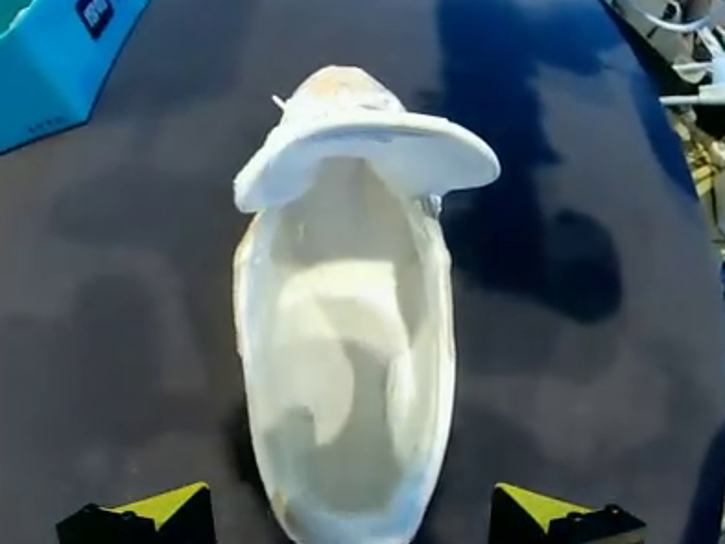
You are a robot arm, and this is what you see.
Prompt: I need to know: is the spot at <209, 74> nearer the camera than the spot at <478, 441> is? (Y/N)
Response: N.

Prompt: What distance is there between the spot at <478, 441> and the spot at <209, 74>, in cm? Round it. Number only.
Response: 37

Prompt: Which is more close to camera, the spot at <174, 430> or the spot at <192, 146>?
Response: spot at <174, 430>

Prompt: Estimate depth: the spot at <652, 408>. Answer in cm. Round it. Number only.
Response: 24

Prompt: distance from camera to the spot at <661, 307>, in cm? Round it. Number only.
Response: 27

Prompt: distance camera the spot at <222, 192>
Answer in cm. Round it. Number only.
Response: 27

